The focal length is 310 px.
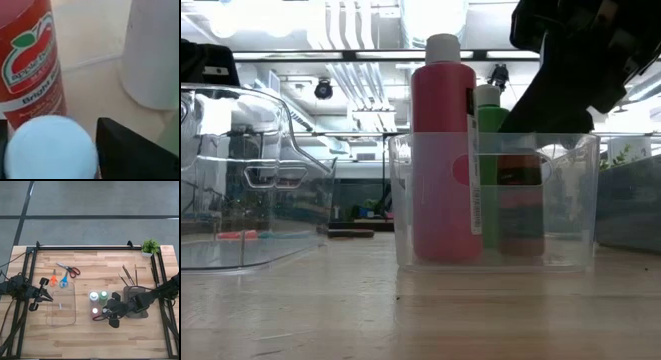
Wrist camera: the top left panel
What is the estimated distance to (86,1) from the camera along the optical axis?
9.83 inches

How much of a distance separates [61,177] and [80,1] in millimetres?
187

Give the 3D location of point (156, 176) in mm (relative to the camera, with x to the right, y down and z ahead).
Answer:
(14, 19, 73)

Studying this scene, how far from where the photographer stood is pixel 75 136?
0.093 m

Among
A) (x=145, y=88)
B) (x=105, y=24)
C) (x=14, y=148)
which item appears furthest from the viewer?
(x=105, y=24)

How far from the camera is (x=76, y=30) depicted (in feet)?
0.778

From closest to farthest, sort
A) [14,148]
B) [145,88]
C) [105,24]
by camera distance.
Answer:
[14,148], [145,88], [105,24]

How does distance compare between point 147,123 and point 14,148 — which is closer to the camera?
point 14,148

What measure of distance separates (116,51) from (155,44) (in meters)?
0.077

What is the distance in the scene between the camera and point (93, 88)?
21.6 cm

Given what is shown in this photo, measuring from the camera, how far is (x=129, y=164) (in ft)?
0.278

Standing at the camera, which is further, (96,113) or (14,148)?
(96,113)

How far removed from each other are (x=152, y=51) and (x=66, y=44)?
88 mm

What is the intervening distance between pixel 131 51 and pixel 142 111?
0.048 meters

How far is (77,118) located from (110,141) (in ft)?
0.360

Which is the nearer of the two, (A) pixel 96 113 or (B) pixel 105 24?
(A) pixel 96 113

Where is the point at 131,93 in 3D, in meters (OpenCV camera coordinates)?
(0.025, 0.002, 0.204)

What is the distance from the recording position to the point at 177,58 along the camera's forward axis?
15.5 centimetres

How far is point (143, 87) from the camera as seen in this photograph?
18.9 centimetres

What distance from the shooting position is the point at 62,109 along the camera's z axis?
172 millimetres

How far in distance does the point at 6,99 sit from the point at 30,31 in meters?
0.035

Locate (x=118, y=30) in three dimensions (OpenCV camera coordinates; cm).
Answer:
(2.0, -4.4, 23.7)

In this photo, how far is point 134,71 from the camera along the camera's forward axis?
0.611ft
